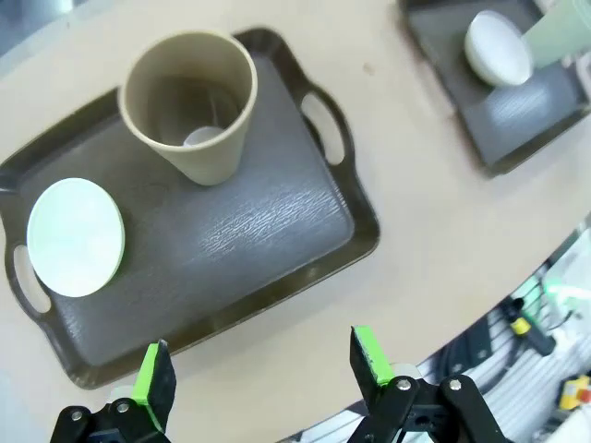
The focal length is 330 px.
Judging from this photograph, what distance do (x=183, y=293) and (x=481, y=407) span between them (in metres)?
0.311

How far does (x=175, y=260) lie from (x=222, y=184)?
0.312 feet

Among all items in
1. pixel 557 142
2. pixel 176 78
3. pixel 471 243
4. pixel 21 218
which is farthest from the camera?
pixel 557 142

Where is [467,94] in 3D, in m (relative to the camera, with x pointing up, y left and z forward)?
(0.188, -0.251, 0.397)

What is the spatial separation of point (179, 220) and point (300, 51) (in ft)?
0.810

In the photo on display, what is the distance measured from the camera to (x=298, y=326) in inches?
14.11

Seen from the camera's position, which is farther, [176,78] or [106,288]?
[106,288]

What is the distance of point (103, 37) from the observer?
0.339m

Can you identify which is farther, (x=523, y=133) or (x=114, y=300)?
(x=523, y=133)

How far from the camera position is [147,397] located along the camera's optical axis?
3.72 inches

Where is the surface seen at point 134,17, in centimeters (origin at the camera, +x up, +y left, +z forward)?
(27.6, 20.1, 34.5)

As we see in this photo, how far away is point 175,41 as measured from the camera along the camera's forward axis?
19.3 centimetres

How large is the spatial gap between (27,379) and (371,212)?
478 mm

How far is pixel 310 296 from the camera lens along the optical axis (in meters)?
0.362

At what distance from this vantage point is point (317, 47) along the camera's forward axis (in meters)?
0.374

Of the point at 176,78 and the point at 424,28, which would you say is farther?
the point at 424,28

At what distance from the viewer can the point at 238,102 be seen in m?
0.268

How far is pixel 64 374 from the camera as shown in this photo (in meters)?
0.315

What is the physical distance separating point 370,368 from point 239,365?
0.273 m

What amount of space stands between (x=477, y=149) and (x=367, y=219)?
0.186 meters

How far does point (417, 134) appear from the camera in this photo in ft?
1.273

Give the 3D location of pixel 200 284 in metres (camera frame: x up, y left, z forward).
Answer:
(-0.059, 0.092, 0.342)

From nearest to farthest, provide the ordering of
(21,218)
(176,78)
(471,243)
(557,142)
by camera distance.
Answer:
1. (176,78)
2. (21,218)
3. (471,243)
4. (557,142)
